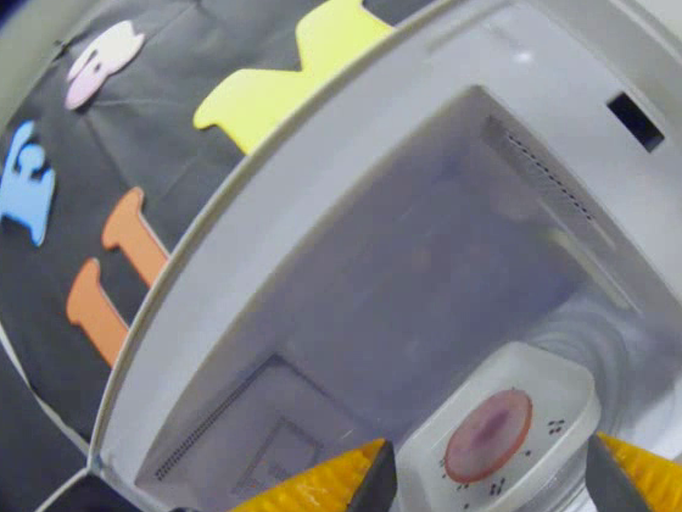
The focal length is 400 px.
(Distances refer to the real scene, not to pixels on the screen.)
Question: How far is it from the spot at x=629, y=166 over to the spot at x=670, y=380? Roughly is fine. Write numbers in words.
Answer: five inches

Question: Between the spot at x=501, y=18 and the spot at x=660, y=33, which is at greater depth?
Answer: the spot at x=501, y=18

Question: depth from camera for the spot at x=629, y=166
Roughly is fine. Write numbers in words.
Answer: four inches

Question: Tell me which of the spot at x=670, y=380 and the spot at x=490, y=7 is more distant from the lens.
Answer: the spot at x=670, y=380

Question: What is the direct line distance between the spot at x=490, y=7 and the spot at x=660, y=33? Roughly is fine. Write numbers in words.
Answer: two inches

